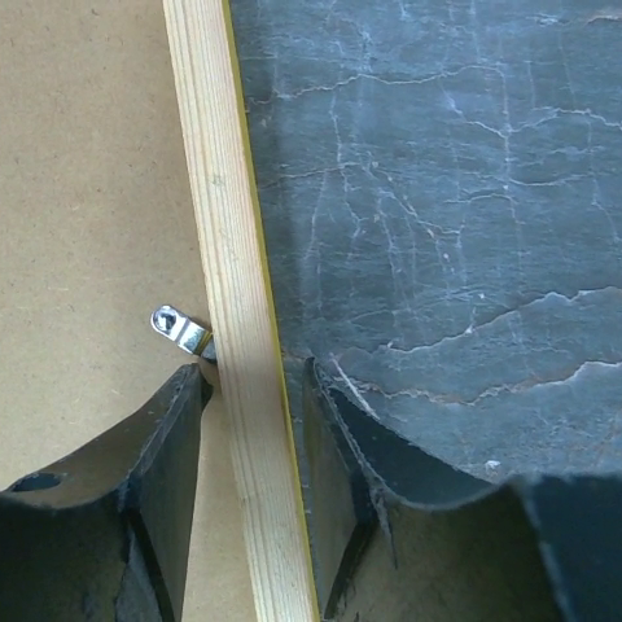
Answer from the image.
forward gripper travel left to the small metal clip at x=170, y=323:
0.017m
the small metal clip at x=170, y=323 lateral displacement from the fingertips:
0.023m to the left
